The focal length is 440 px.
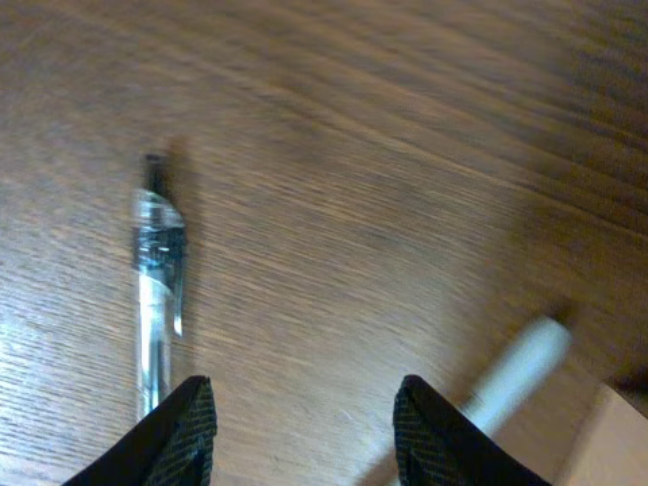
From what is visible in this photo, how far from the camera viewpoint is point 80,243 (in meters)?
0.133

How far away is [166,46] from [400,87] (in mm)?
66

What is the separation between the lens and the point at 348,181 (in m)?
0.131

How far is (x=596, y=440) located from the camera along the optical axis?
153 millimetres

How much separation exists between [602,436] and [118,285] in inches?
6.71

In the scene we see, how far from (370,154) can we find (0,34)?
108 millimetres

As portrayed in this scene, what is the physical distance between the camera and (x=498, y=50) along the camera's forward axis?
0.401 feet

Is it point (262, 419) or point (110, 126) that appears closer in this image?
point (110, 126)

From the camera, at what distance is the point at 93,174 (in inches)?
5.03

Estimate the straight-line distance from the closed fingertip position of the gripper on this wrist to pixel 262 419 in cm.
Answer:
6.5

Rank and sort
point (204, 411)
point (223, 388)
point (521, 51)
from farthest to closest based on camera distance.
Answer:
1. point (223, 388)
2. point (521, 51)
3. point (204, 411)

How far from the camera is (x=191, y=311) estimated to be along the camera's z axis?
0.140 meters

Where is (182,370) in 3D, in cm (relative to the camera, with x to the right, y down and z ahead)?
(-4.7, 4.3, 14.6)

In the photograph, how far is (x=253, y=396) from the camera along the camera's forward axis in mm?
149

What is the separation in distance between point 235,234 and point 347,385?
6.4cm

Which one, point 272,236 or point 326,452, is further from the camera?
point 326,452

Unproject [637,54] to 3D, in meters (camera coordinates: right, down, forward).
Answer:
(0.088, -0.053, 0.124)

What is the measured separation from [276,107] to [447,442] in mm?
96

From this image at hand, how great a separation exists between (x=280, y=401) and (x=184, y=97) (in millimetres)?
102

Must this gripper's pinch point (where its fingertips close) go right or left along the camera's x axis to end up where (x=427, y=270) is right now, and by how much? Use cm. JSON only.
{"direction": "right", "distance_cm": 3.5}

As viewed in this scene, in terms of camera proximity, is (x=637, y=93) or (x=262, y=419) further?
(x=262, y=419)

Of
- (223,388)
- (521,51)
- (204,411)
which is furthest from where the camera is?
(223,388)

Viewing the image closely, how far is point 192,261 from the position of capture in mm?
136

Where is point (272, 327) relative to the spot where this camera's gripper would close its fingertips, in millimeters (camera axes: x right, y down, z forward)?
(-14, -6, 47)

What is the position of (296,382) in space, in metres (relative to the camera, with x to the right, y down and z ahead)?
(-0.009, 0.047, 0.148)

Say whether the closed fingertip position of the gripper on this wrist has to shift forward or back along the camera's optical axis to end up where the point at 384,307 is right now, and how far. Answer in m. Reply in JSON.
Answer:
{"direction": "forward", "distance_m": 0.047}

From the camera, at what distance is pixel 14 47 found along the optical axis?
118 mm
